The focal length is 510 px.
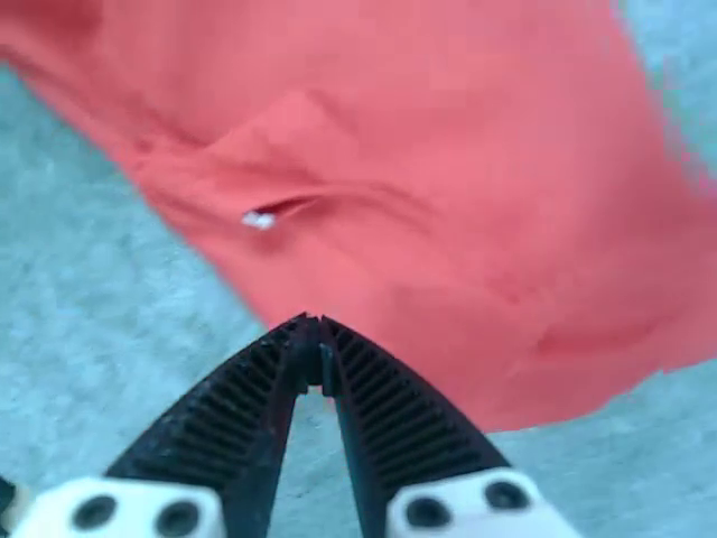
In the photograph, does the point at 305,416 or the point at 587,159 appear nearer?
the point at 587,159

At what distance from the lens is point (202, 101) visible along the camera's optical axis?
14.8 cm

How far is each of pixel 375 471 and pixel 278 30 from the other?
0.379 feet

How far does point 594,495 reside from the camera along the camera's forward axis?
216 millimetres

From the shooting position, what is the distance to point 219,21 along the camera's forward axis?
0.457 feet

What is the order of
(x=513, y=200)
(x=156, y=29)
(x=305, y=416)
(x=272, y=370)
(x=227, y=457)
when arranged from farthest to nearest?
1. (x=305, y=416)
2. (x=513, y=200)
3. (x=156, y=29)
4. (x=272, y=370)
5. (x=227, y=457)

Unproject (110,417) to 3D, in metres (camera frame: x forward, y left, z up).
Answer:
(0.190, 0.090, -0.058)

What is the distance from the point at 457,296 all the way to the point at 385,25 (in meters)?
0.09

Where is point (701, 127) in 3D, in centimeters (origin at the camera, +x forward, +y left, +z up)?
(15.6, -10.7, 4.1)

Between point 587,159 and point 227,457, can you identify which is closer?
point 227,457

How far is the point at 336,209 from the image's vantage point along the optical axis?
6.40 inches

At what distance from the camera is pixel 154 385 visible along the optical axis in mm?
185

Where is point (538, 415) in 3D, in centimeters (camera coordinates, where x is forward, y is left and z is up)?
(19.8, -7.2, -5.9)

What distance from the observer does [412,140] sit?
15.4 centimetres

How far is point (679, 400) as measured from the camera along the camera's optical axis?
19.8 cm

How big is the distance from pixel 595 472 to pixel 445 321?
0.327 feet

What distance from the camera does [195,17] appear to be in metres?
0.14

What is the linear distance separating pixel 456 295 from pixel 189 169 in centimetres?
9.6

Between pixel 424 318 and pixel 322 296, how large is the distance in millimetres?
37

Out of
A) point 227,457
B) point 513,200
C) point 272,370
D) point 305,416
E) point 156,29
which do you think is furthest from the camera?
point 305,416

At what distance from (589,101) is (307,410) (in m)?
0.14

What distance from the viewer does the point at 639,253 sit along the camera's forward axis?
17.3 cm

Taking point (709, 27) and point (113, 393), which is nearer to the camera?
point (709, 27)
